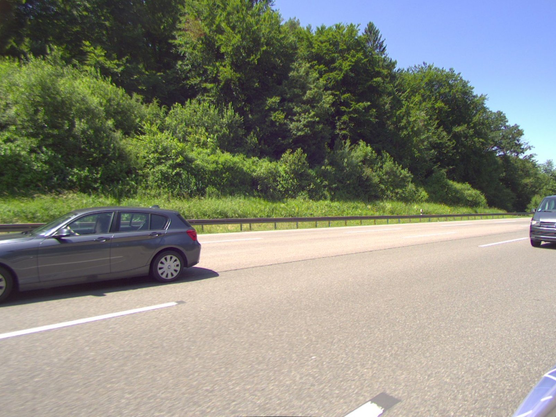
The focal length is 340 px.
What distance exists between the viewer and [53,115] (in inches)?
825

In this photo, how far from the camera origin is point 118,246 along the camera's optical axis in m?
6.12

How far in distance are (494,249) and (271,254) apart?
764cm

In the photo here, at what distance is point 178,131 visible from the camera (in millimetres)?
29349

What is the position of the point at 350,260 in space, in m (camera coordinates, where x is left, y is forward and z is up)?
(-1.97, 9.36, -1.35)

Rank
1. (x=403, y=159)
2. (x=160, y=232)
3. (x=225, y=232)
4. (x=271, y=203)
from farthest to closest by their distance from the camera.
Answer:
(x=403, y=159)
(x=271, y=203)
(x=225, y=232)
(x=160, y=232)

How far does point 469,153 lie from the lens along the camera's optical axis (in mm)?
65518

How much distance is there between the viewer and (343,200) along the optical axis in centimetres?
3486

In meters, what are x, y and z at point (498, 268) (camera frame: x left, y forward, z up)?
(-5.27, 8.23, -1.37)

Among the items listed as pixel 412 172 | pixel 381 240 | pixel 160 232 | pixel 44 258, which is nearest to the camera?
pixel 44 258

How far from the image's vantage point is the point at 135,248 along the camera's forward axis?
20.5 feet

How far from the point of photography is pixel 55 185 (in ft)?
63.2

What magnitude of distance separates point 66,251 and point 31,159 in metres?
16.8

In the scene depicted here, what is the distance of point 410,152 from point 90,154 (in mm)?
47998

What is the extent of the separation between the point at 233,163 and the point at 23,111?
1361 cm

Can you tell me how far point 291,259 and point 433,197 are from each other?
1730 inches

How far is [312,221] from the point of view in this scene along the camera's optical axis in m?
28.5

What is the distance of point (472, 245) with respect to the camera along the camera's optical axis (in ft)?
42.3

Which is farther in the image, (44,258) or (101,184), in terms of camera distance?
(101,184)

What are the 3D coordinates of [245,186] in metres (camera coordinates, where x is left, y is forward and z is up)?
(2.68, 28.27, 1.74)

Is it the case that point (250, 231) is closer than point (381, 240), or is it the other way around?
point (381, 240)

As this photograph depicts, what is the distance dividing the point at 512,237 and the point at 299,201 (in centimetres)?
1682
